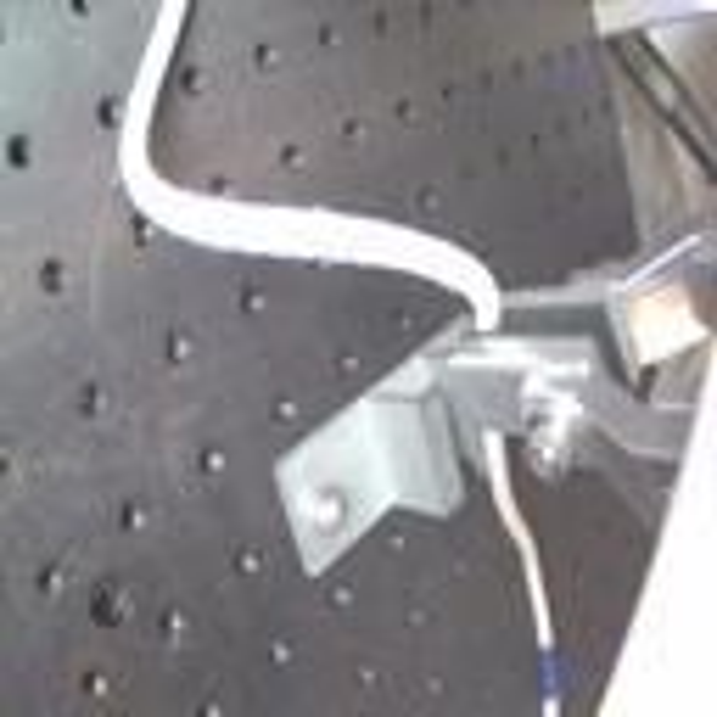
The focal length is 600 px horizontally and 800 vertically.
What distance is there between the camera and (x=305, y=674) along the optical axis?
0.175 m

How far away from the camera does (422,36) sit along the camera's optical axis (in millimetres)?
203

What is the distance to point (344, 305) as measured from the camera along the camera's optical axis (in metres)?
0.183

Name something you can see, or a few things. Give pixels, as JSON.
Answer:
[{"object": "blue band", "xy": [546, 680]}]

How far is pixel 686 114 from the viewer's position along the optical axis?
48.4 centimetres

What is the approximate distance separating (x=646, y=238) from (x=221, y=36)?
0.550 m

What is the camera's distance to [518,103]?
0.237 meters

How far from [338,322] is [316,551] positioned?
0.172ft

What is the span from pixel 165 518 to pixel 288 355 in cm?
5.0

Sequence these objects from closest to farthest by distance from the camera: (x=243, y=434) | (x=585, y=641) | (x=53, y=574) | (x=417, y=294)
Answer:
(x=53, y=574) < (x=243, y=434) < (x=417, y=294) < (x=585, y=641)

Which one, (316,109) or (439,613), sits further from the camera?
(439,613)

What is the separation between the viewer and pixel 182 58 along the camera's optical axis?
0.150 metres

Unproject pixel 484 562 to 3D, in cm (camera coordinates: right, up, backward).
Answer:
(5.1, -5.9, -22.5)

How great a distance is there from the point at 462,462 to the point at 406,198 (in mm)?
75

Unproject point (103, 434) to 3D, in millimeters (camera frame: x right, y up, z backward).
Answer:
(-62, -13, -139)

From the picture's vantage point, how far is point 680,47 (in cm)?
55.0

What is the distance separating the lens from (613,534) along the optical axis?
28.9 cm

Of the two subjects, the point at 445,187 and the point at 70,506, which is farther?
the point at 445,187
